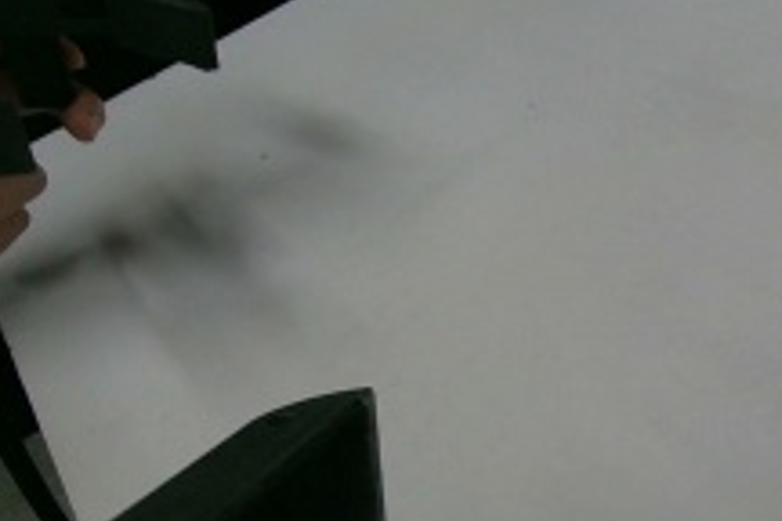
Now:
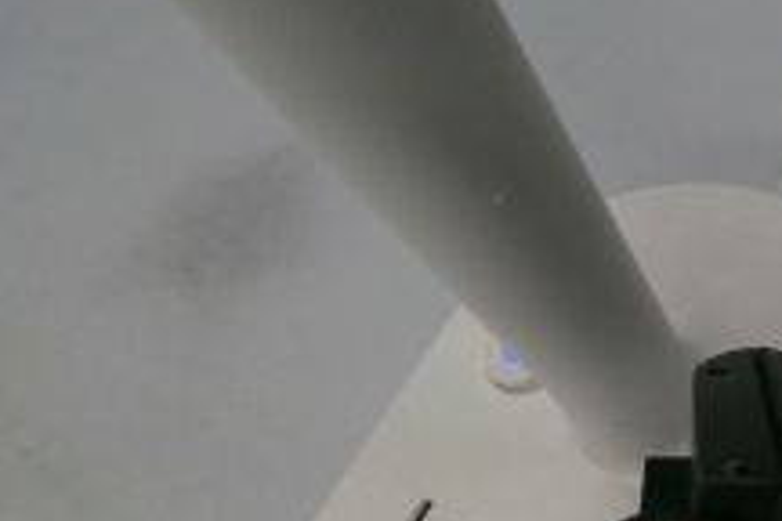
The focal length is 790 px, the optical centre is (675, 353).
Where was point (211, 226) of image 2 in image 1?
out of view
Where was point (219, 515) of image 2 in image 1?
out of view
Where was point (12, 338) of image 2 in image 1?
[740, 71]
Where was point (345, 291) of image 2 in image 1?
out of view
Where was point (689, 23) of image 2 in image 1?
out of view
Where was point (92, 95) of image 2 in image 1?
out of view
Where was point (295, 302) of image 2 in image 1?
out of view
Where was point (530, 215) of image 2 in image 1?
out of view
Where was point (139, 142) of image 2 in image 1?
out of view
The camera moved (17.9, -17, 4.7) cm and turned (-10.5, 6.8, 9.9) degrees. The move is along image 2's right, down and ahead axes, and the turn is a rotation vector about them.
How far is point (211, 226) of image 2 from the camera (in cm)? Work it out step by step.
Match in image 1: out of view, so can't triangulate
Estimated depth ≈ 25.2 cm
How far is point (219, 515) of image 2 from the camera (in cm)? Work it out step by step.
Match in image 1: out of view, so can't triangulate
Estimated depth ≈ 19.9 cm
